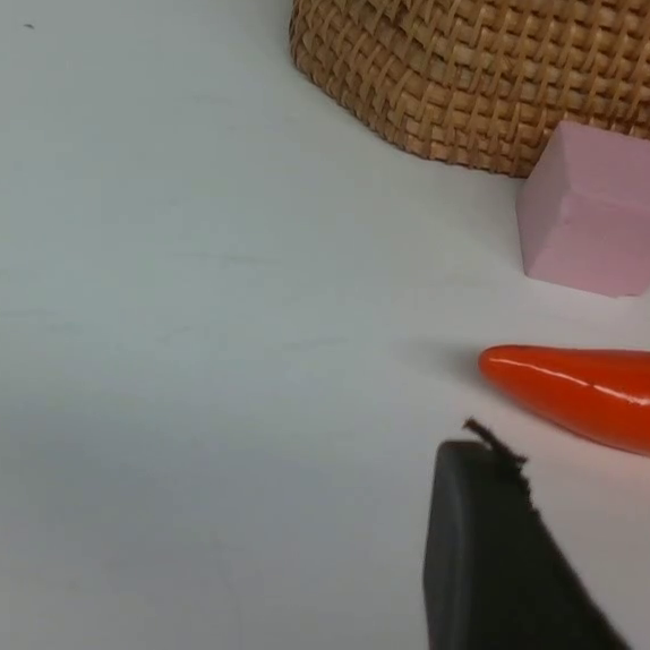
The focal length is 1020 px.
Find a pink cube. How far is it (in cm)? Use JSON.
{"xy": [601, 198], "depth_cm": 28.5}
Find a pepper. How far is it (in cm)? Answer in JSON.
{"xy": [647, 402], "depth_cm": 25.3}
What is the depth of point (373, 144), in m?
0.342
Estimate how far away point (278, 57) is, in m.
0.372
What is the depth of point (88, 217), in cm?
29.1
